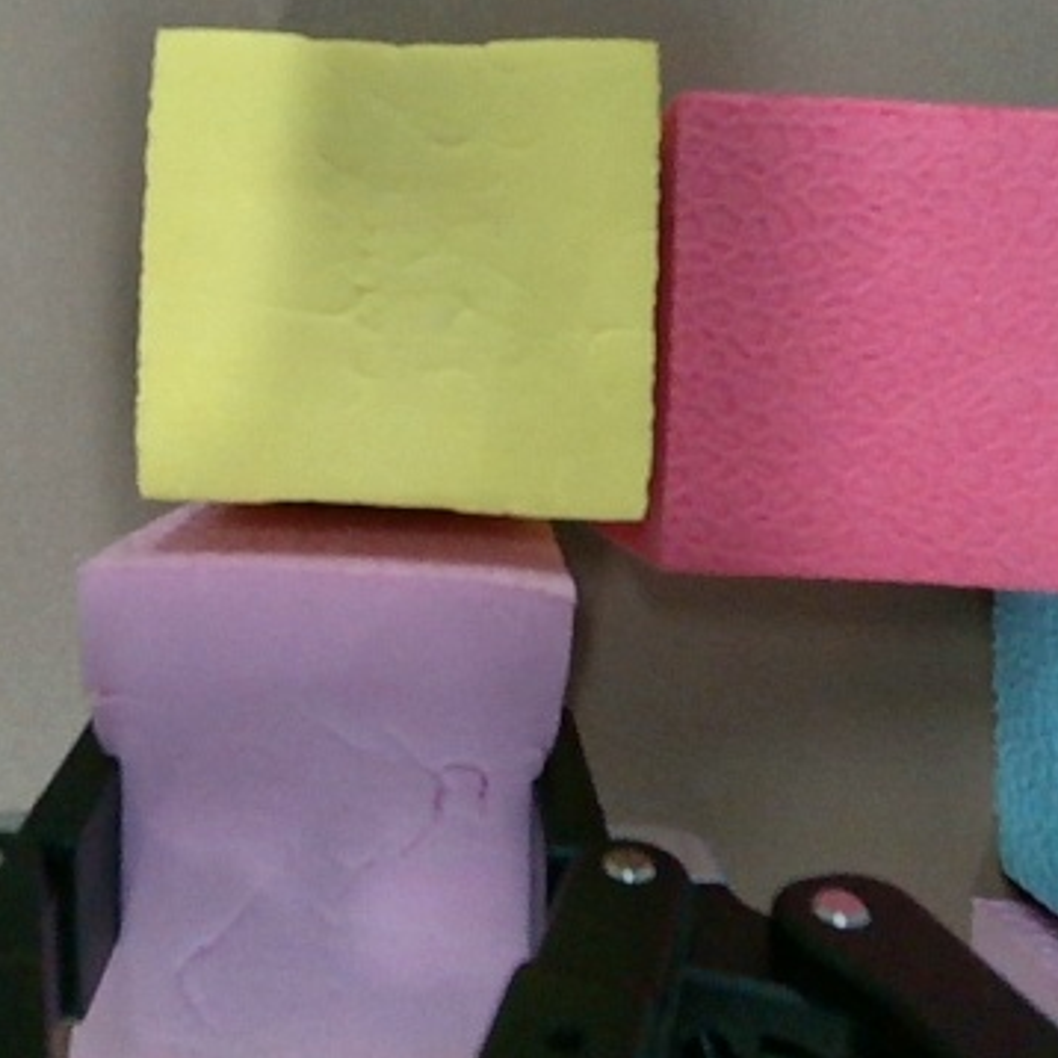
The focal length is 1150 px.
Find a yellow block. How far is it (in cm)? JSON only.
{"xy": [400, 258], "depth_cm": 14.1}
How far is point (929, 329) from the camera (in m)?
0.138
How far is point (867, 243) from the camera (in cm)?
13.9
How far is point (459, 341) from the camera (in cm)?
14.0
